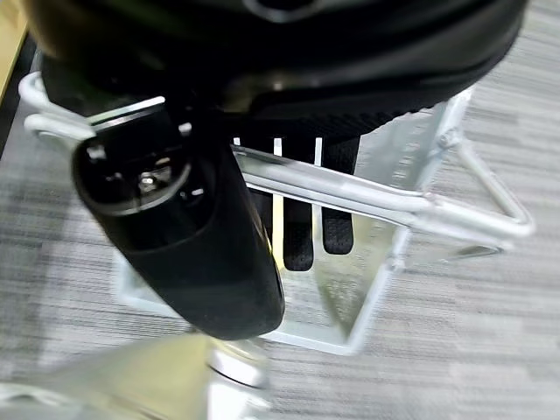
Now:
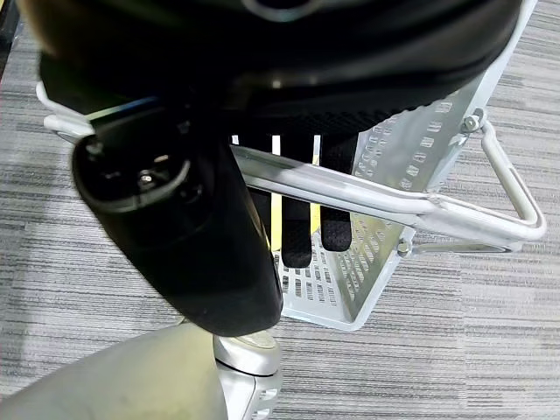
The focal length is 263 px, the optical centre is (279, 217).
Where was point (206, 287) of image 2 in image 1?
on the gripper
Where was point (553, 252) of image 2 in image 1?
[541, 284]
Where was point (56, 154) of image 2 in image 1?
hidden
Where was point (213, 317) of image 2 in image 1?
on the gripper
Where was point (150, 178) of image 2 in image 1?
on the gripper
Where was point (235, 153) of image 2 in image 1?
on the gripper
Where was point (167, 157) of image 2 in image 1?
on the gripper
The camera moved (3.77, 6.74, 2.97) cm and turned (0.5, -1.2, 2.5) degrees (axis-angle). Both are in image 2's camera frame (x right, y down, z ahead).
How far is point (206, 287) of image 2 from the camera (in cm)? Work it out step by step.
Match in image 1: it moves with the camera, so can't triangulate
Depth ~ 7.2 cm
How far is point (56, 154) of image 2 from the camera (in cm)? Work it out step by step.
Match in image 1: hidden, so can't triangulate
Depth ~ 60.8 cm
